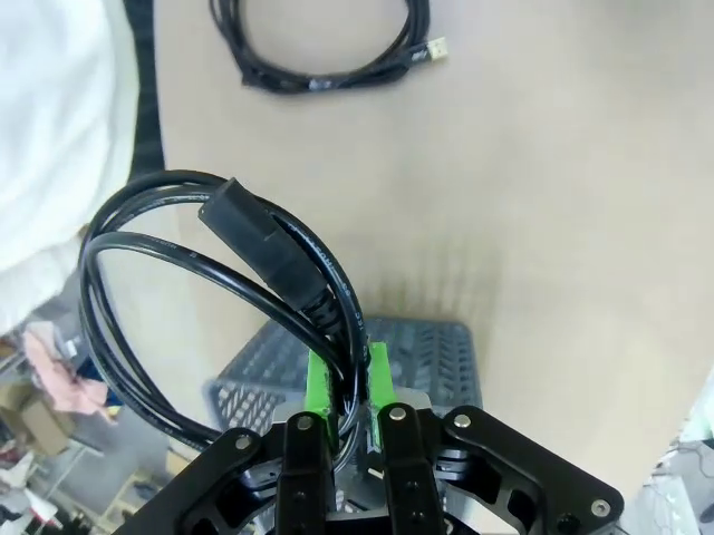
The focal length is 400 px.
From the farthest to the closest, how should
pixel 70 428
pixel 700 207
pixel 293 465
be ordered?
pixel 70 428
pixel 700 207
pixel 293 465

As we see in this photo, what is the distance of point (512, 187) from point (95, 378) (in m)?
2.426

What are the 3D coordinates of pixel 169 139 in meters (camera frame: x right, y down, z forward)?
(-0.180, -0.127, 0.342)

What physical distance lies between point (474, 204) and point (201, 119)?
24.9 cm

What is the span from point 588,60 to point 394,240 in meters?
0.220

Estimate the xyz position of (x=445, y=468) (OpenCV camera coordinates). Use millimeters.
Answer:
(24, 54, 101)

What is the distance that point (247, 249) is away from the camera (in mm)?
120

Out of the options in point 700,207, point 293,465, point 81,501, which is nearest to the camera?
point 293,465

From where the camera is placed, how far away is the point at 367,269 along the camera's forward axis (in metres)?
0.360

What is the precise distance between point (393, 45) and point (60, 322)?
2291mm

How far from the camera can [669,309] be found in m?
0.310

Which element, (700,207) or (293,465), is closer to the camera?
(293,465)

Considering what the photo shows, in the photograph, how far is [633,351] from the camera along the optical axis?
338mm

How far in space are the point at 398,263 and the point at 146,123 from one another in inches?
10.95

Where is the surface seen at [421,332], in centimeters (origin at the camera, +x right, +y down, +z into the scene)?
(5.6, 5.2, 35.1)

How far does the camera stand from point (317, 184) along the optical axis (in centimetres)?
33.4

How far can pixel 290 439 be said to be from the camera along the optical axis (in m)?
0.097

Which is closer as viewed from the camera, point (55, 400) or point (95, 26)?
point (95, 26)

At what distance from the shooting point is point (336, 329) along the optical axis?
0.140 meters

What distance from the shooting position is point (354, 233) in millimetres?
347

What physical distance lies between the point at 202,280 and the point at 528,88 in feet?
1.172

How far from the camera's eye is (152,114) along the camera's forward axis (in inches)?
13.14
